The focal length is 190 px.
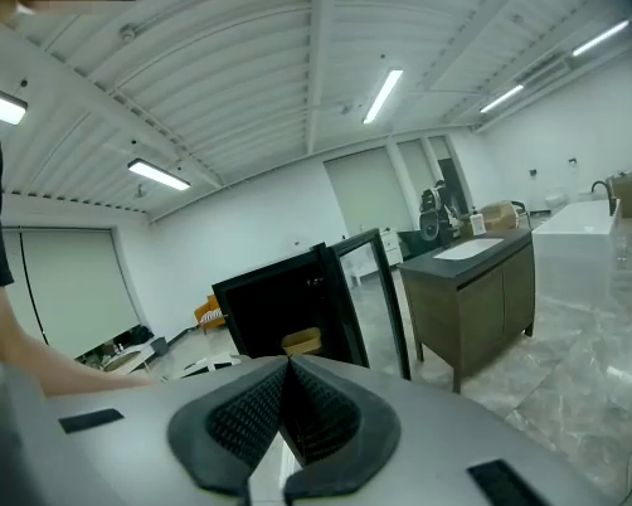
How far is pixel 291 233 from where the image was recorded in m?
3.777

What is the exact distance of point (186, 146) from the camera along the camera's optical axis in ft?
7.042

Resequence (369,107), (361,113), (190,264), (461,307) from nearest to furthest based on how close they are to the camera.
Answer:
(461,307)
(369,107)
(361,113)
(190,264)

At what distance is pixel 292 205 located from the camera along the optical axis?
3782mm

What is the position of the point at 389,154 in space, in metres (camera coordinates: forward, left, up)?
(4.142, -1.762, 2.316)

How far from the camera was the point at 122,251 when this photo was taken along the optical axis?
8.281ft

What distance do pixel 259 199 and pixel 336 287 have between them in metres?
3.581

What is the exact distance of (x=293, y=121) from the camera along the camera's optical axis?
2.686 meters

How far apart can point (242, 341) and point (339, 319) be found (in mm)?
328

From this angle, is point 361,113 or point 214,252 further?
point 214,252

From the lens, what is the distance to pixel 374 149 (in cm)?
413.4

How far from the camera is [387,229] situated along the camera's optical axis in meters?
3.701

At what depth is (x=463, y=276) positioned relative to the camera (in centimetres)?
78.7

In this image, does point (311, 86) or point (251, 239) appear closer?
point (311, 86)

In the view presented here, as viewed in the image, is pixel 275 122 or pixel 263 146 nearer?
pixel 275 122

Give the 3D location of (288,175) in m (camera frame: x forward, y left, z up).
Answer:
(3.776, 0.538, 1.612)

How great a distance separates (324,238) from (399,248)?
1.514 m

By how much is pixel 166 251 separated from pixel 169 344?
200.5 cm

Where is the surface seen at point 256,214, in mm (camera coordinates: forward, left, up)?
(3689, 1198, 787)

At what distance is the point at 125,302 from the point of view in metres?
2.434

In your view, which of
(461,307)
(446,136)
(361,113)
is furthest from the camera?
(446,136)

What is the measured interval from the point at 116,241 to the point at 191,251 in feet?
5.118

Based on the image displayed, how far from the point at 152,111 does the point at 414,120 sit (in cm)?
488.5
